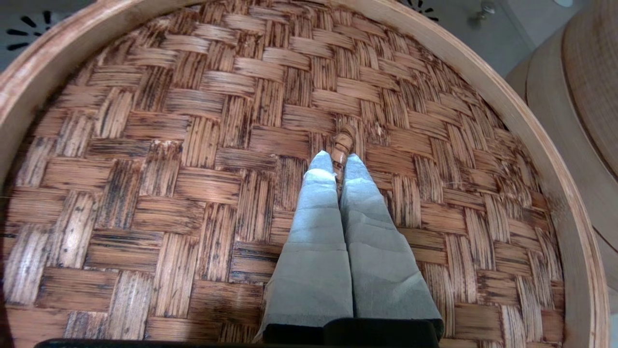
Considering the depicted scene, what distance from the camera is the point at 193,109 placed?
0.447 ft

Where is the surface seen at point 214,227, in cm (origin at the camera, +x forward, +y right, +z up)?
(11.7, -3.5, -1.9)

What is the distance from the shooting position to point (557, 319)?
142 millimetres

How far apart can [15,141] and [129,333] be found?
0.09 meters

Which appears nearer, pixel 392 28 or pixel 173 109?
pixel 173 109

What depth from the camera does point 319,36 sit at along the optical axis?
0.18 metres

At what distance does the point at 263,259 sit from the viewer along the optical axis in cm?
11.7

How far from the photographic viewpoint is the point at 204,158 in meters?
0.13

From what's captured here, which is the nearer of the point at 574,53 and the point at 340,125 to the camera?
the point at 340,125

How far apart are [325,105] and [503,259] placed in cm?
10.9

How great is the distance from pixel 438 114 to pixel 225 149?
0.371 feet

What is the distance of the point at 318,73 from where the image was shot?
16.1 centimetres

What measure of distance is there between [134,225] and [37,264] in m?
0.03

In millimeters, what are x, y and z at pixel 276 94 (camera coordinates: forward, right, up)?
(148, -15, 39)

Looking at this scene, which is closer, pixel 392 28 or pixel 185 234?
pixel 185 234

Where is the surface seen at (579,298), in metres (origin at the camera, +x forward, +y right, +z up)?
(0.144, 0.125, -0.056)

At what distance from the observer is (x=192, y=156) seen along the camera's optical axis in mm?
127

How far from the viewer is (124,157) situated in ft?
0.41

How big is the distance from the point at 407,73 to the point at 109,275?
17.2 cm

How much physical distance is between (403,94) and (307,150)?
0.07 metres

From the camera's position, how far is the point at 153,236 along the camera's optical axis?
11.3cm
